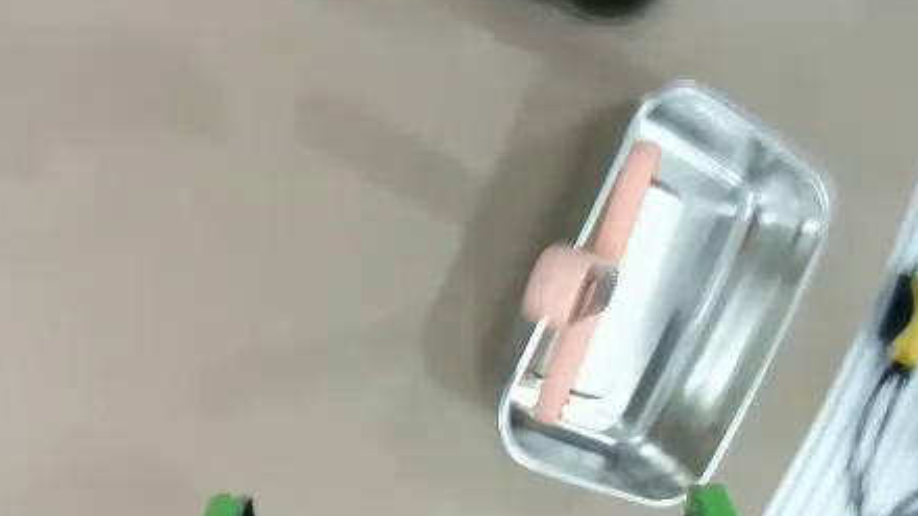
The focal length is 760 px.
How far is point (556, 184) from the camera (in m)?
0.366
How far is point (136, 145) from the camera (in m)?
0.307
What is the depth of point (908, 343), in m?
0.607
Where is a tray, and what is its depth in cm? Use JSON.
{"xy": [718, 262], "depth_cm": 39.7}
